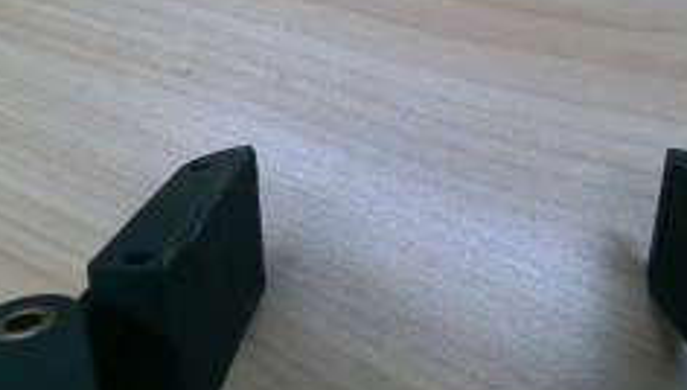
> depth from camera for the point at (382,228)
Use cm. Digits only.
10.9
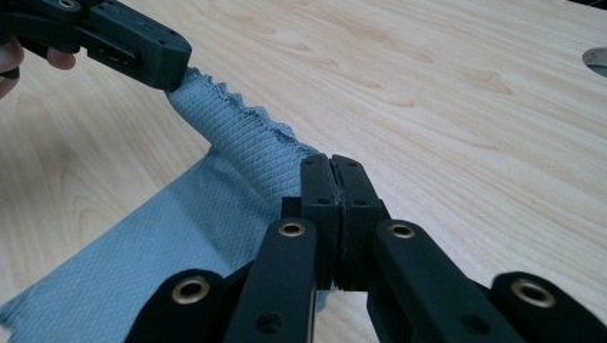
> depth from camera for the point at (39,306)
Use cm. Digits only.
16.5
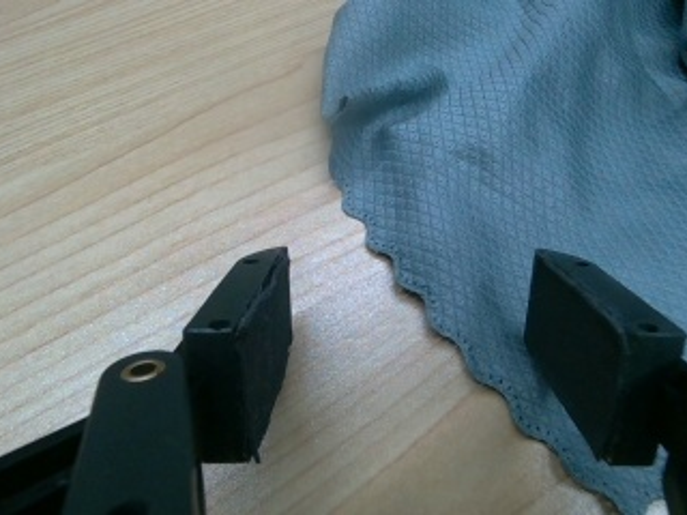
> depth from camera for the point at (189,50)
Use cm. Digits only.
16.5
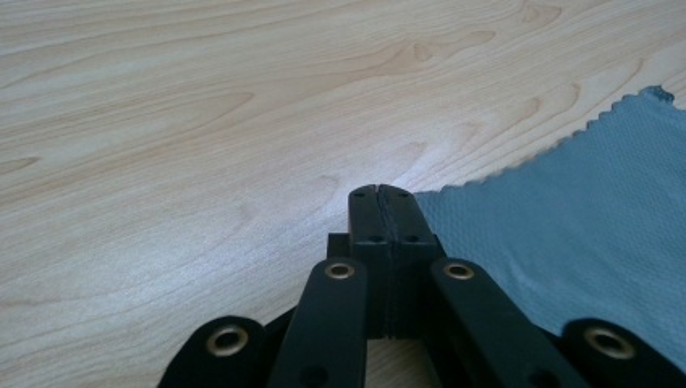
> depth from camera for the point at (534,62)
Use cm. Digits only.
22.2
